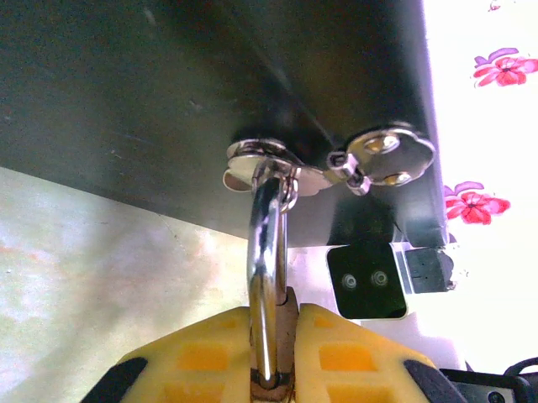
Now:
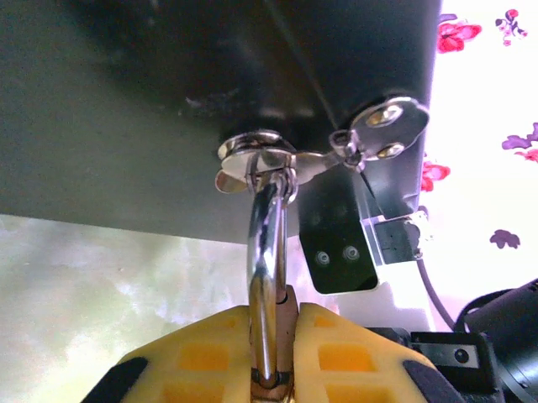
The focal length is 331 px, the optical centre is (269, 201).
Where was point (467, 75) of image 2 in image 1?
[529, 109]
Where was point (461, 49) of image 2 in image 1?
[523, 82]
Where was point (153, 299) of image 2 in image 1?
hidden
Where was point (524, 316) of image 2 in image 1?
out of view
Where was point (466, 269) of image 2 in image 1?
[528, 307]
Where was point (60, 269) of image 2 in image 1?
[214, 290]
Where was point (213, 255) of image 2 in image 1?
[300, 282]
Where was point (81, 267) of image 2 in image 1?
[224, 290]
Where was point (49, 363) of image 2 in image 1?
hidden
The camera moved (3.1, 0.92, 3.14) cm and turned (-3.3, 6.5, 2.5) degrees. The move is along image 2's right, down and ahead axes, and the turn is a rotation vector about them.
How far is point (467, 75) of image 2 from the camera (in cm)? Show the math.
In image 1: (529, 109)
Lens distortion: small
With the camera's turn undone = (529, 109) rotated by (3.3, -6.5, -2.5) degrees = (473, 86)
Parallax in y = 86 - 75 = 11 px
Pixels from centre = 86 - 201 = -115 px
Depth = (focal length * move down - pixels from centre * move ahead) / parallax = (331 * 0.92 - (-115) * 3.14) / 11 = (304.52 - (-361.1)) / 11 = 665.62 / 11 = 60.5 cm
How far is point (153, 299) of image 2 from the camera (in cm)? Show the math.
In image 1: hidden, so can't triangulate
Estimated depth ≈ 14.7 cm
